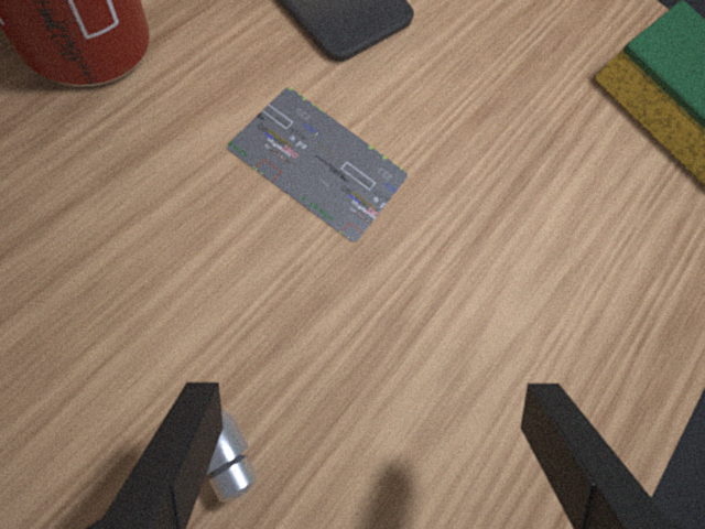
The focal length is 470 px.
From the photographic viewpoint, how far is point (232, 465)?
184mm

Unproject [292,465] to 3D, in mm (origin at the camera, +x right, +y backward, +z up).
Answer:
(-26, -205, -88)

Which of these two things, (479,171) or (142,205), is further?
(479,171)

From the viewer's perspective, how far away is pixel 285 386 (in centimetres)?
21.5

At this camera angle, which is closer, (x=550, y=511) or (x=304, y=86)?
(x=550, y=511)

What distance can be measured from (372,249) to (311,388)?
77 millimetres

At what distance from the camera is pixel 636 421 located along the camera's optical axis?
0.241 meters

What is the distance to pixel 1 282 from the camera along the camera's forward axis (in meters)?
0.207

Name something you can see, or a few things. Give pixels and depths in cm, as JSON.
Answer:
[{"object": "card", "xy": [318, 163], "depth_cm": 25.4}, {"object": "sponge", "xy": [665, 83], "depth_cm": 28.0}, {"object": "plug", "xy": [231, 463], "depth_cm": 18.5}]

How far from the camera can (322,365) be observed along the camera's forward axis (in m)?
0.221

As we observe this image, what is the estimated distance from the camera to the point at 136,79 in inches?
9.85

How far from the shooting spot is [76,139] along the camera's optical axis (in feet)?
0.767

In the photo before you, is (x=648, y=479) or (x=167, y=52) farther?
(x=167, y=52)

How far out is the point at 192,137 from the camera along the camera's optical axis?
246mm

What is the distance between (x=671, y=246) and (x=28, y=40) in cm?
35.7

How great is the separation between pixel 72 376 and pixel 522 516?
0.211m

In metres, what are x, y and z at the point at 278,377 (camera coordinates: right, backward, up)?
(-0.034, -0.215, -0.052)

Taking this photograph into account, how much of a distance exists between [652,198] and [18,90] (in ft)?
1.189
